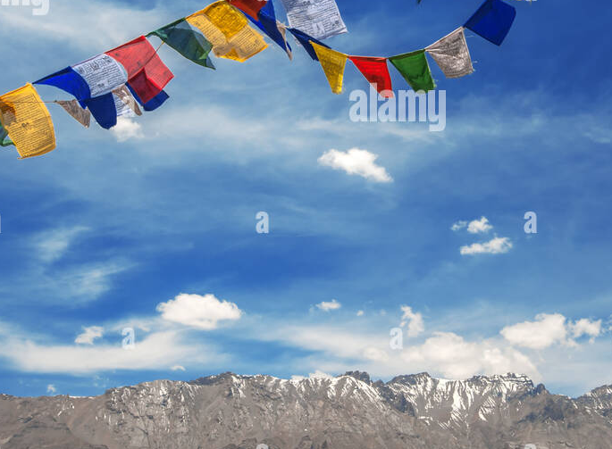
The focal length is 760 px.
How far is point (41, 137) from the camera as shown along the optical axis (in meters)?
13.0

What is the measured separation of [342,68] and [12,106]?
5.50m

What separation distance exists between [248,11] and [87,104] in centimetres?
341

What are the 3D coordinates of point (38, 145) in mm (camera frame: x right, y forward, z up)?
(-4341, 13012, 1315)

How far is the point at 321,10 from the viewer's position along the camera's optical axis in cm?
1085

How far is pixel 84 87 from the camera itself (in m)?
12.5

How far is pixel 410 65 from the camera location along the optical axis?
1140cm

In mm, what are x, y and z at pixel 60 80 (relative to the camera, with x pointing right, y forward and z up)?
(-3835, 12340, 2280)

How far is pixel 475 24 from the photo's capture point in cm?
1064

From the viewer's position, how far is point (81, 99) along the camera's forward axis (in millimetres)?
12602

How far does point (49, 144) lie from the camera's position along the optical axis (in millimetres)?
13012

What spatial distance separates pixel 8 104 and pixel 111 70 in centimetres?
182

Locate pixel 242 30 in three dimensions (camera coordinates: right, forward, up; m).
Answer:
(-0.99, 11.85, 3.03)

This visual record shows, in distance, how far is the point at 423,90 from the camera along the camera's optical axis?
38.1 ft

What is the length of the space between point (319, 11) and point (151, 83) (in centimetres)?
368

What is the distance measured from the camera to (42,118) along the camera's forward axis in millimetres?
12911
